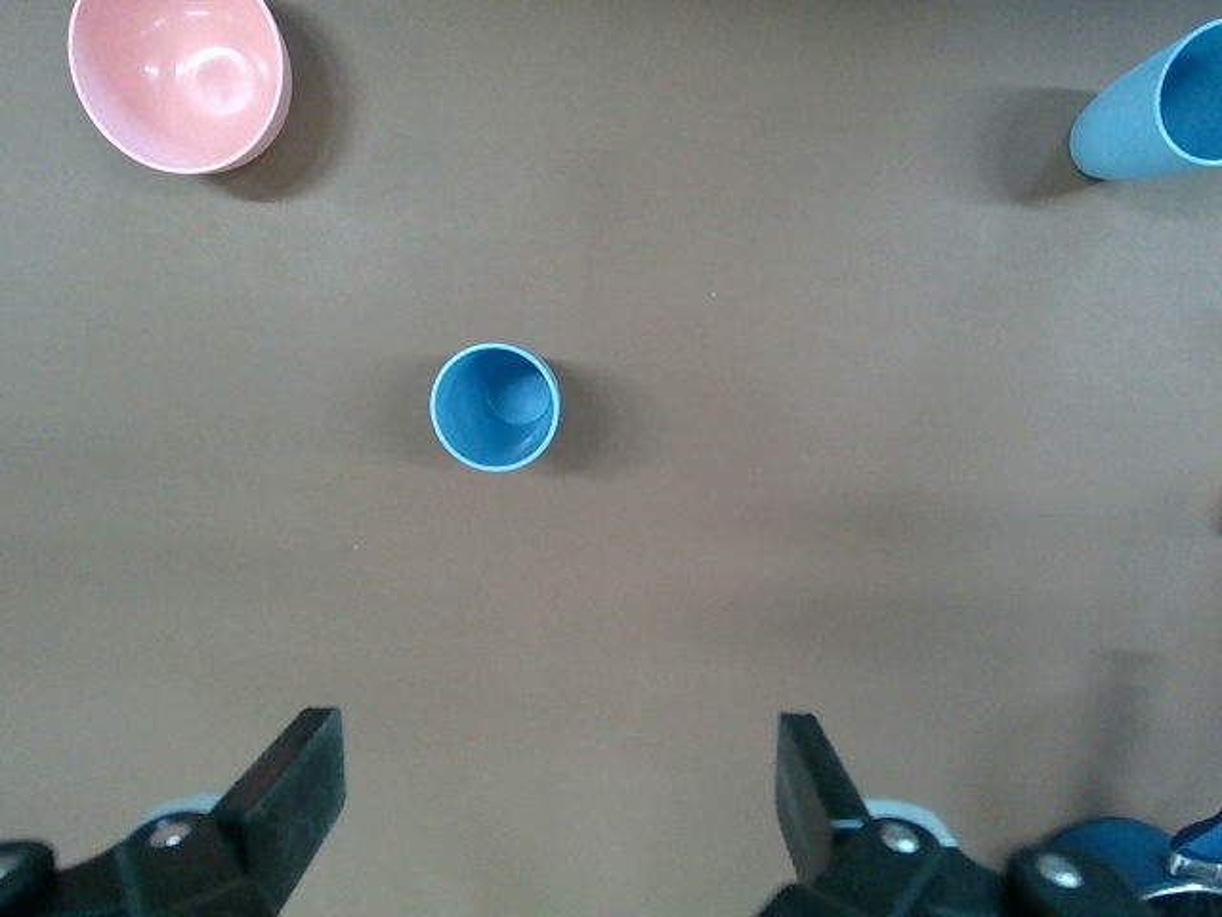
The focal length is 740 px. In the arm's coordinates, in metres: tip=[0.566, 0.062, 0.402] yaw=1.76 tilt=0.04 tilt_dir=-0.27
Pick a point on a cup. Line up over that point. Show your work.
Cup: pixel (493, 405)
Going straight down, the gripper lands at: (606, 458)
Offset right in the picture ≈ -0.084 m
Offset up in the picture ≈ 0.041 m
Picture right, in the arm's axes = (cos(yaw), sin(yaw)) = (cos(1.76), sin(1.76)) = (-0.188, 0.982)
Picture up, in the arm's axes = (-sin(yaw), cos(yaw)) = (-0.982, -0.188)
Move = offset right * picture right + offset up * picture up = -0.084 * (-0.188, 0.982) + 0.041 * (-0.982, -0.188) = (-0.024, -0.090) m
Target = tip + move = (0.566, 0.062) + (-0.024, -0.090) = (0.542, -0.028) m
Distance to move = sqrt((-0.024)^2 + (-0.090)^2) = 0.093 m
Lined up before the move (within 0.02 m)? 0.093 >= 0.02, so no
